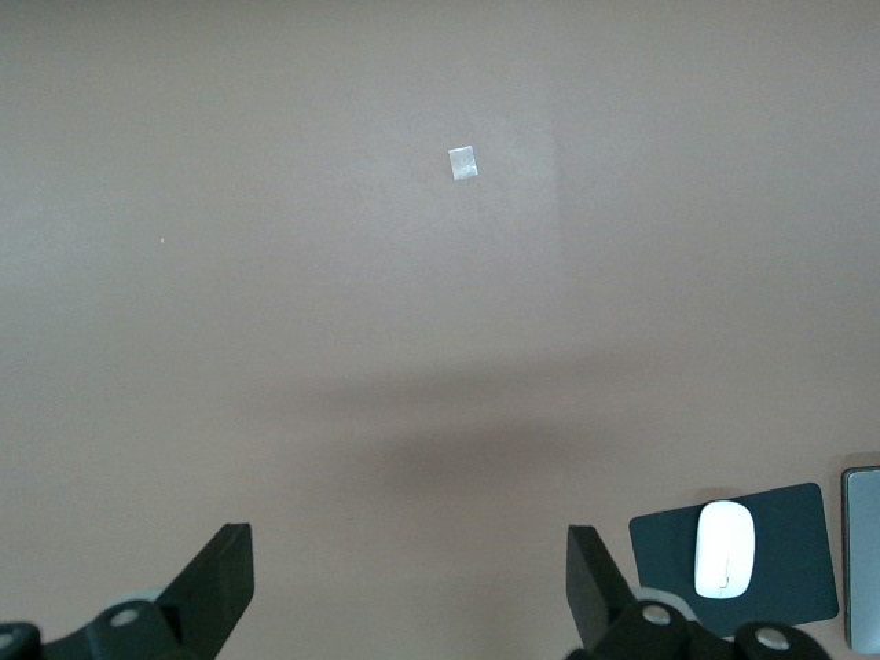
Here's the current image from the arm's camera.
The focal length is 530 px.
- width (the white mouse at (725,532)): 6 centimetres.
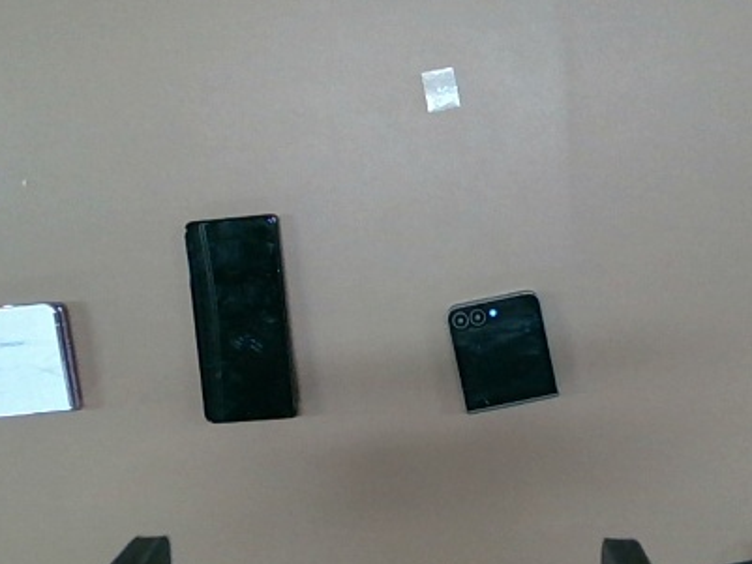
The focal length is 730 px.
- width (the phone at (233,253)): 7 centimetres.
